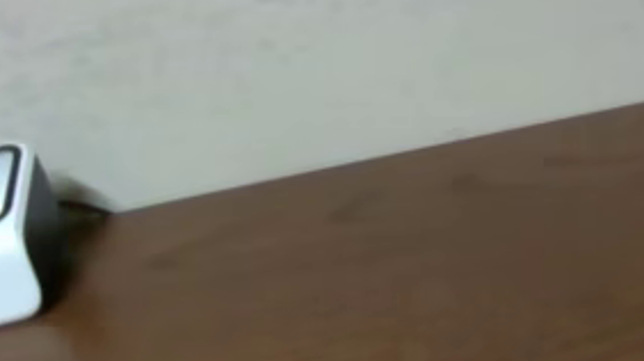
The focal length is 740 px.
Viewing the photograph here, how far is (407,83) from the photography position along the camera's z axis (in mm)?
594

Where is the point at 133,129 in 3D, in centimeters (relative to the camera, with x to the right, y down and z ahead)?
(-14.7, -3.9, 61.0)

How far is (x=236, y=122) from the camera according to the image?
1.994ft

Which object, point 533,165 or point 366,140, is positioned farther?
point 366,140

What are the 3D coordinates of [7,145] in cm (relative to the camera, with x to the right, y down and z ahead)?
(-22.5, -2.4, 56.3)

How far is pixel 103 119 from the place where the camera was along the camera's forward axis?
0.608 meters

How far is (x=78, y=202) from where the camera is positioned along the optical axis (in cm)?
63.5

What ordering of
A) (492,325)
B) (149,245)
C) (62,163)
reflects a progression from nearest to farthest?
(492,325) < (149,245) < (62,163)

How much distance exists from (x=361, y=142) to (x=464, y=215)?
5.86 inches

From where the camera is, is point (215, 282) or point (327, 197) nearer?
point (215, 282)

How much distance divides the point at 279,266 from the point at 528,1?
0.915ft

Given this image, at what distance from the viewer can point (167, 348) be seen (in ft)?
1.431

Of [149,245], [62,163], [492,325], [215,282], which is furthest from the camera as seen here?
[62,163]

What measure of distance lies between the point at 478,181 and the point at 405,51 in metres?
0.124

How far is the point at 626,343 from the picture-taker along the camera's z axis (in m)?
0.341

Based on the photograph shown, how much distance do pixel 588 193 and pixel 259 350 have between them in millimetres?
238

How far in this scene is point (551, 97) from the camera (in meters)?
0.597

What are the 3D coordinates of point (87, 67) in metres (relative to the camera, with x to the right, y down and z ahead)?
(-0.175, -0.084, 0.592)

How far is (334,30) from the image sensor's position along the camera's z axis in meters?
0.579

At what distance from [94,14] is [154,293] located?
0.218 meters

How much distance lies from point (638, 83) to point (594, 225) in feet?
0.672

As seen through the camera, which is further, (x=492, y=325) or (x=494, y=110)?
(x=494, y=110)

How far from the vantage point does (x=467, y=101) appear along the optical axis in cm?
59.9
